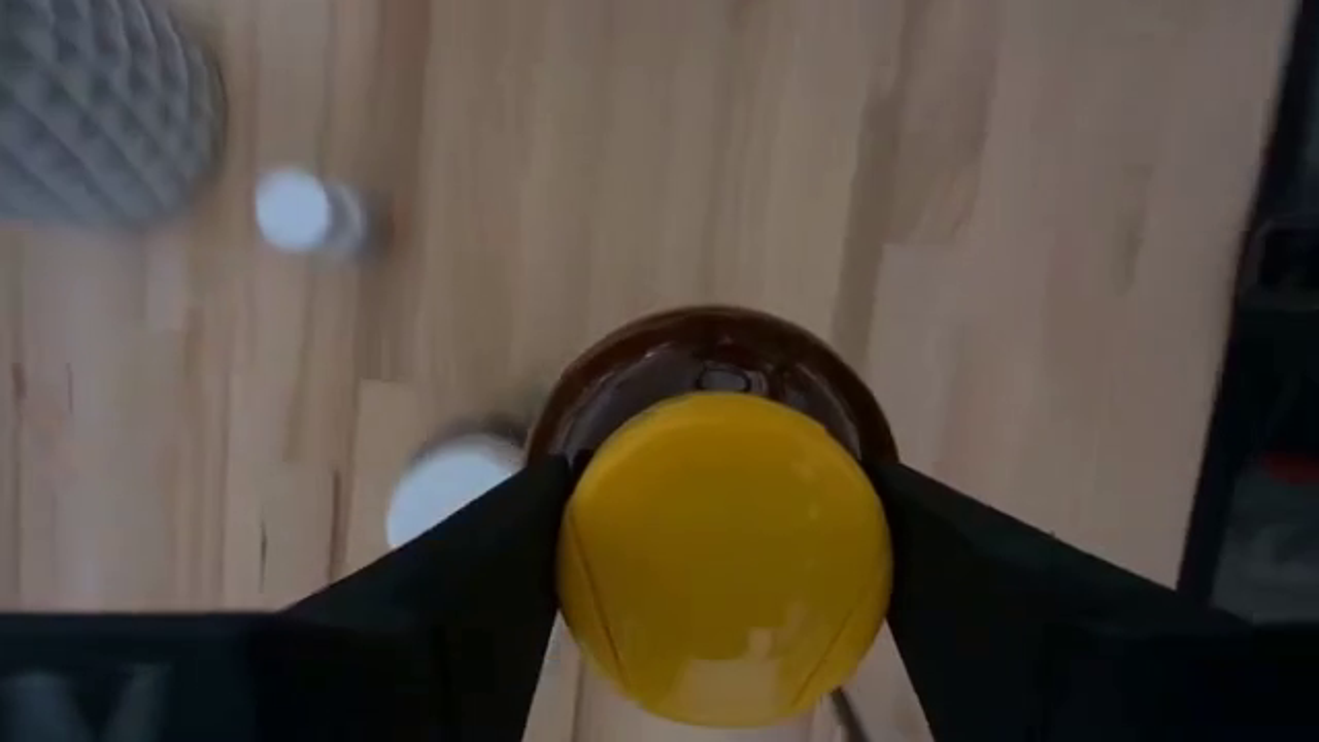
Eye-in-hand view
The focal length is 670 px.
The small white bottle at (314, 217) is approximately 32 mm in width.
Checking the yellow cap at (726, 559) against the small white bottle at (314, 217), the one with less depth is the yellow cap.
